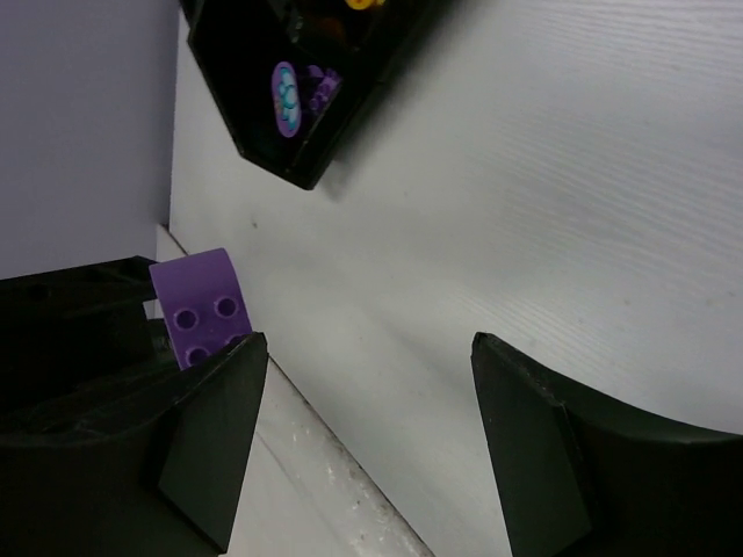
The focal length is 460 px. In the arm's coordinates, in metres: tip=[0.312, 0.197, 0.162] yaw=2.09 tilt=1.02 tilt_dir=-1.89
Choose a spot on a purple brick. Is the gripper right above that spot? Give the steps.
Purple brick: at (197, 287)
Spot straight below the gripper: (586, 279)
Offset right in the picture ≈ -0.069 m
Offset up in the picture ≈ 0.012 m
Picture right, in the arm's axes = (cos(yaw), sin(yaw)) = (cos(2.09), sin(2.09)) = (-0.496, 0.868)
Picture up, in the arm's axes = (-sin(yaw), cos(yaw)) = (-0.868, -0.496)
Move = offset right × picture right + offset up × picture up = -0.069 × (-0.496, 0.868) + 0.012 × (-0.868, -0.496) = (0.024, -0.066) m
Target = tip + move = (0.312, 0.197) + (0.024, -0.066) = (0.336, 0.131) m
Length of the move = √(0.024² + (-0.066)²) = 0.070 m
Lined up (within 0.02 m)? 0.070 ≥ 0.02, so no
